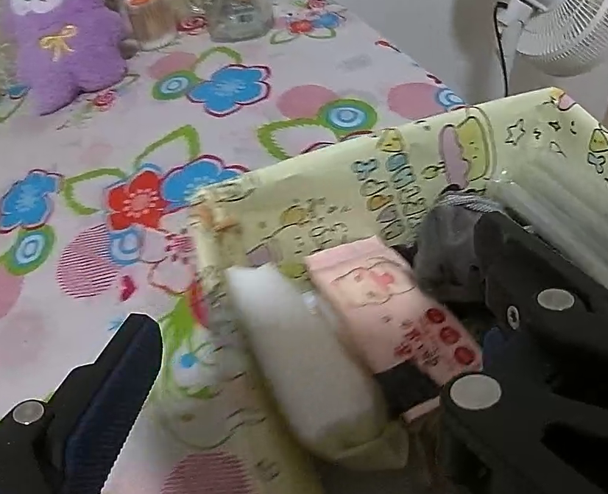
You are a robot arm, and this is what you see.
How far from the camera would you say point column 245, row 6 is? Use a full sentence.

Looking through the camera, point column 245, row 6 is about 447 mm away.

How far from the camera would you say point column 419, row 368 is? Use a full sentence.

Looking through the camera, point column 419, row 368 is about 161 mm away.

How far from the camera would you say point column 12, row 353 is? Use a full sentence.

Looking through the camera, point column 12, row 353 is about 256 mm away.

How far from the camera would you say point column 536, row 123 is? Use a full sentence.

Looking through the camera, point column 536, row 123 is about 210 mm away.

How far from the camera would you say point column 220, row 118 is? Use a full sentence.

Looking through the camera, point column 220, row 118 is about 386 mm away.

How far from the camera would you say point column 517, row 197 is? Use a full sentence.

Looking through the camera, point column 517, row 197 is about 210 mm away.

